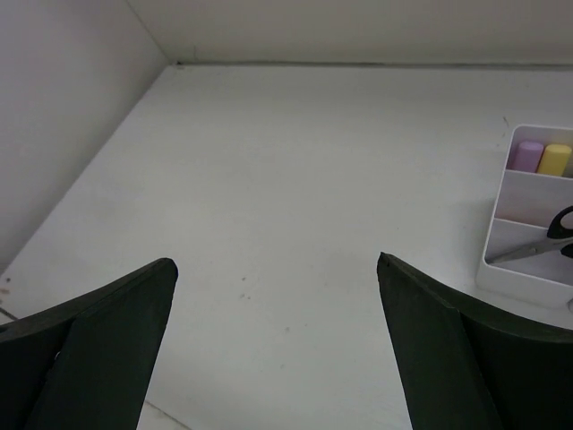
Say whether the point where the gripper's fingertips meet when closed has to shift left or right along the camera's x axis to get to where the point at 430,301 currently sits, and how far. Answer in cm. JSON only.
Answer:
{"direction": "right", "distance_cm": 4.3}

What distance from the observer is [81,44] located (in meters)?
0.804

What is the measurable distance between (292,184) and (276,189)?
0.095 ft

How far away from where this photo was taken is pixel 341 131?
640 millimetres

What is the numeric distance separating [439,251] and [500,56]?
1.305 feet

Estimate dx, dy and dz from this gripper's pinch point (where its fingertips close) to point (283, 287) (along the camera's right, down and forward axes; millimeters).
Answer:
(-2, 82, 366)

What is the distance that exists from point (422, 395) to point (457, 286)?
0.385m

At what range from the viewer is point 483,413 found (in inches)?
2.78

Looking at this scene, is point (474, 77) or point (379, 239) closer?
point (379, 239)

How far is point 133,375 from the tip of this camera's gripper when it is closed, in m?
0.066

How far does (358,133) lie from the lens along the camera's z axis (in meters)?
0.625

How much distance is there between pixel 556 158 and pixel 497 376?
0.410 meters

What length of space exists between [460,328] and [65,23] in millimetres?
980

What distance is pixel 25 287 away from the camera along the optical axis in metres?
0.676

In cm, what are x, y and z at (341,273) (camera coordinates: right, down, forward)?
(7.5, 7.9, 49.9)

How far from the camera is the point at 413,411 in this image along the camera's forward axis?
11.0 cm

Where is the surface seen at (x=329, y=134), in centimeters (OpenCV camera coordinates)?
(7.6, -15.0, 64.4)

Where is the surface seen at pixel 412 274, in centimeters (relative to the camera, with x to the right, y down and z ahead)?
(4.1, 1.9, 11.6)

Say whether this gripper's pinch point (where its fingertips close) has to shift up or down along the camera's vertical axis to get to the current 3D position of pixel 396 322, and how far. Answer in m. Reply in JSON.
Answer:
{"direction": "down", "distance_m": 0.018}

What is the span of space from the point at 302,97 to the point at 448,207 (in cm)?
37.7

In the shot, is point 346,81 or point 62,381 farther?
point 346,81

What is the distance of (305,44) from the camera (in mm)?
762

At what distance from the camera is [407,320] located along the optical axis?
0.113m

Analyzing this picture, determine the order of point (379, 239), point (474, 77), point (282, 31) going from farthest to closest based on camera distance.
1. point (282, 31)
2. point (474, 77)
3. point (379, 239)

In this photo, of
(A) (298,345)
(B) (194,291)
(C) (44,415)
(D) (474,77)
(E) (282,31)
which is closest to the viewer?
(C) (44,415)

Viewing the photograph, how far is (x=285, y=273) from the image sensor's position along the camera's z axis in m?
0.525

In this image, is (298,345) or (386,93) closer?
(298,345)
